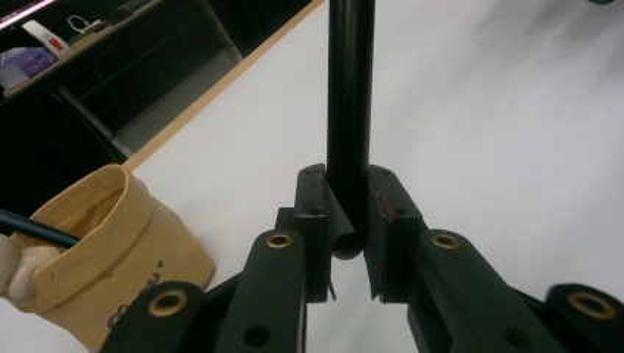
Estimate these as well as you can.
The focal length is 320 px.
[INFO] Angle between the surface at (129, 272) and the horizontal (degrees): 86
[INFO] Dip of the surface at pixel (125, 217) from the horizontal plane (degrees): 88
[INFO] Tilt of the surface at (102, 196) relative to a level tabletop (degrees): 87
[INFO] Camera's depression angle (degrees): 40
